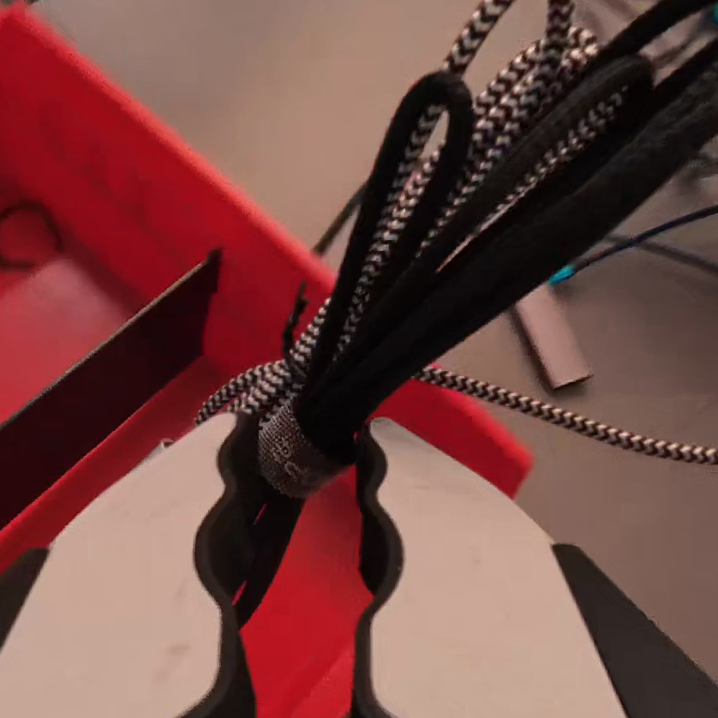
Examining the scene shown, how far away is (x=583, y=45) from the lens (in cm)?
11.9

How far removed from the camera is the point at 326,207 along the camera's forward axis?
384mm

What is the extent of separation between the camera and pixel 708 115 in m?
0.09

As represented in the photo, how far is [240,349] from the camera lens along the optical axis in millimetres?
302

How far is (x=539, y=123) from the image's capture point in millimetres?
106

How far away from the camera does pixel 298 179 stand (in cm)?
38.8

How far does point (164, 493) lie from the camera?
10.0 centimetres

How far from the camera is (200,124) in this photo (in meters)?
0.39

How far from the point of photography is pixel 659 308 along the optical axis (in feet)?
1.32
